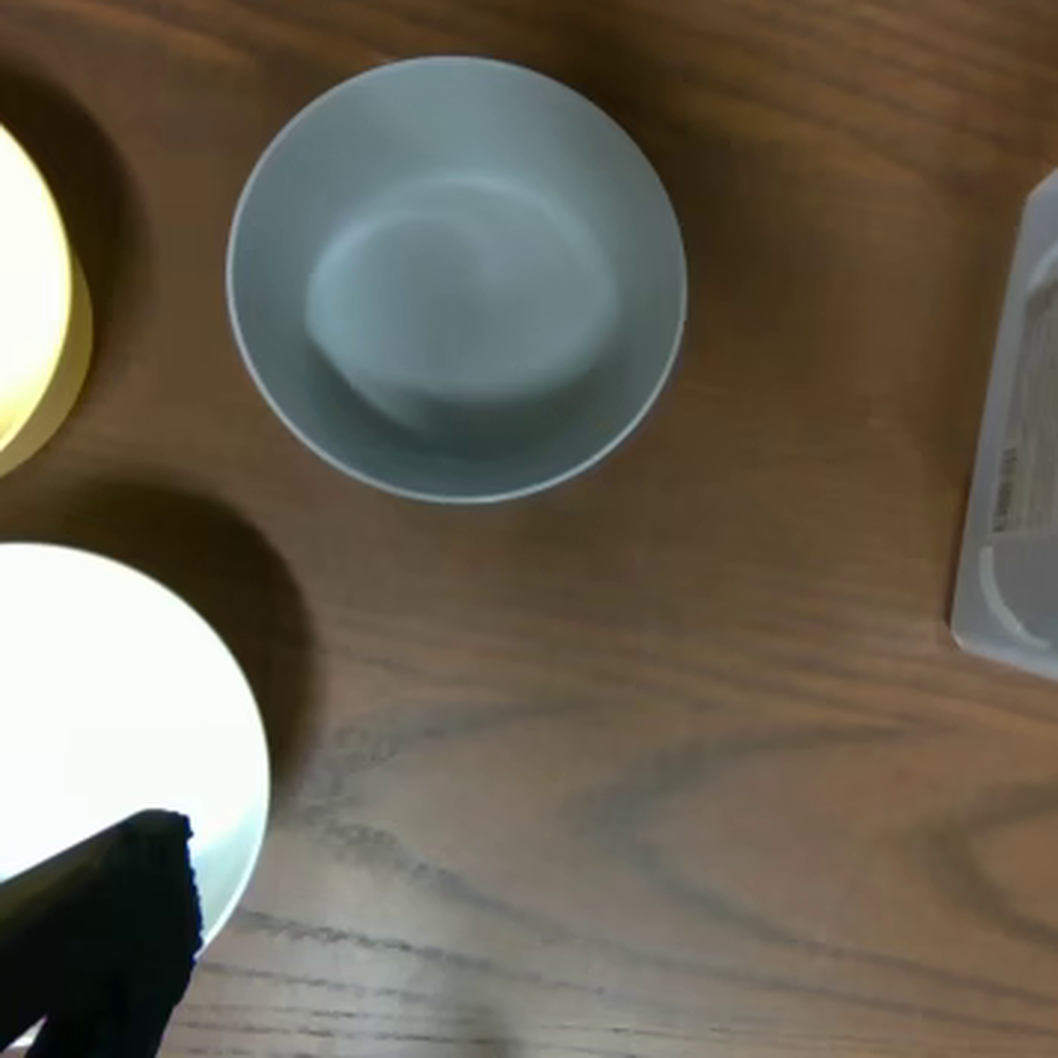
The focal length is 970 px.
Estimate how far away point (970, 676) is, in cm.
31.9
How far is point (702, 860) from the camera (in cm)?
30.2
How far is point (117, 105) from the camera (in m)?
0.287
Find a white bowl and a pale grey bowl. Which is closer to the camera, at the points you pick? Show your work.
White bowl: pixel (4, 702), depth ≈ 27.1 cm
Pale grey bowl: pixel (462, 271), depth ≈ 29.9 cm
Depths: 27.1 < 29.9
Closer: white bowl
